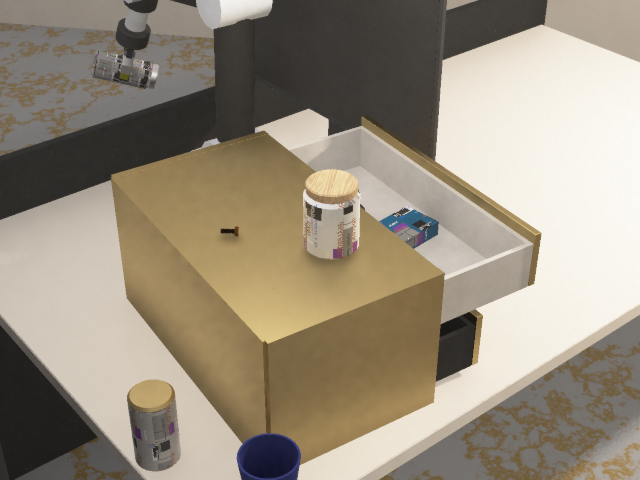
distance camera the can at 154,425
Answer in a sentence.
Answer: The image puts the can at 154,425 at a depth of 4.6 ft.
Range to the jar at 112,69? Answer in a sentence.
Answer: From where the picture was taken, the jar at 112,69 is about 7.6 ft away.
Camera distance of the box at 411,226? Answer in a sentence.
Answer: The estimated depth of the box at 411,226 from the camera is 5.5 ft.
